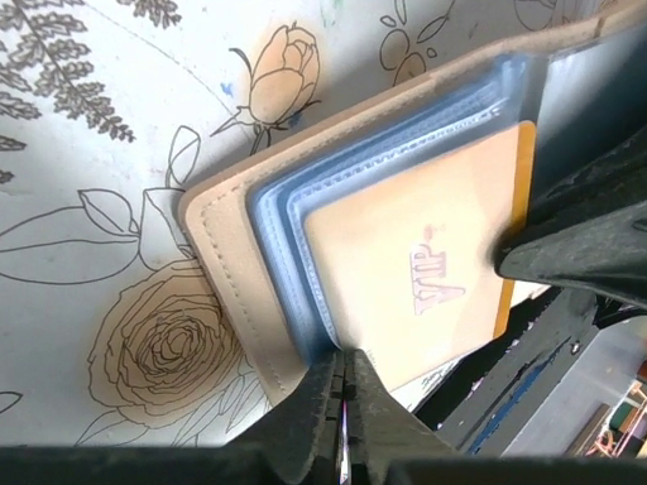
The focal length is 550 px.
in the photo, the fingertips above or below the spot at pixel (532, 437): above
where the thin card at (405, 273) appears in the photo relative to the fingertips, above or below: above
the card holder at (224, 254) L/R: left
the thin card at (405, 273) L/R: right
